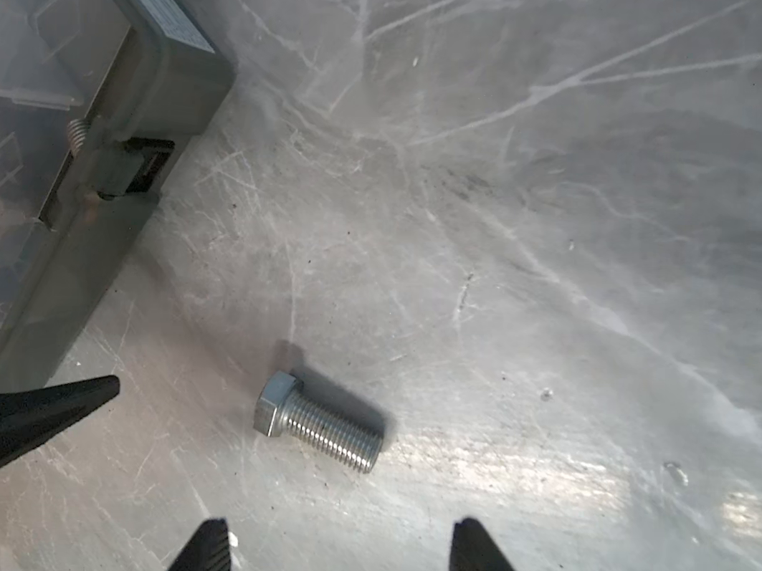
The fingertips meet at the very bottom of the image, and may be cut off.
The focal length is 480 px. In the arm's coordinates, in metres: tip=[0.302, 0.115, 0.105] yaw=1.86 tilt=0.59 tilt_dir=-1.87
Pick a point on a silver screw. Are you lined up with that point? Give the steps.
Silver screw: pixel (285, 412)
Spot straight below the gripper: (459, 381)
Error right in the image ~ -0.062 m
Error up in the image ~ -0.017 m
Image right, in the arm's axes = (cos(yaw), sin(yaw)) = (cos(1.86), sin(1.86)) = (-0.285, 0.958)
Image up, in the arm's axes = (-sin(yaw), cos(yaw)) = (-0.958, -0.285)
Move = error right * image right + error up * image up = -0.062 * (-0.285, 0.958) + (-0.017) * (-0.958, -0.285) = (0.034, -0.055) m
Target = tip + move = (0.302, 0.115) + (0.034, -0.055) = (0.336, 0.060) m
Distance to move = sqrt(0.034**2 + (-0.055)**2) = 0.065 m
Lined up (within 0.02 m)? 0.065 >= 0.02, so no
